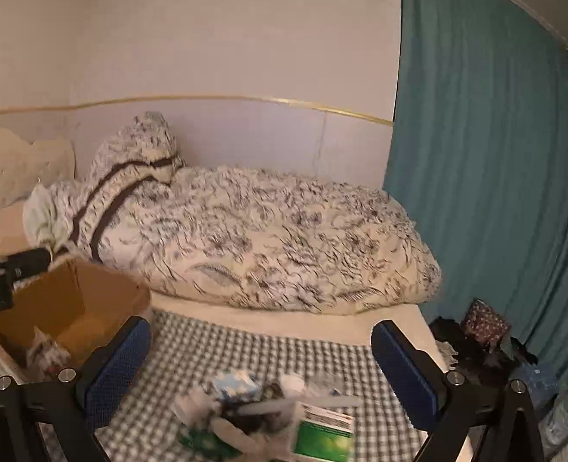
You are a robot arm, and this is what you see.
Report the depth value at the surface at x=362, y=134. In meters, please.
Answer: 1.172 m
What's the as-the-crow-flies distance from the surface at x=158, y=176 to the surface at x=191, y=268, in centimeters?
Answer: 40.4 cm
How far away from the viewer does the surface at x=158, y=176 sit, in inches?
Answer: 31.9 in
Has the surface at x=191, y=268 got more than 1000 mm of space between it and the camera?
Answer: no
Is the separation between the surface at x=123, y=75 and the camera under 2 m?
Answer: yes
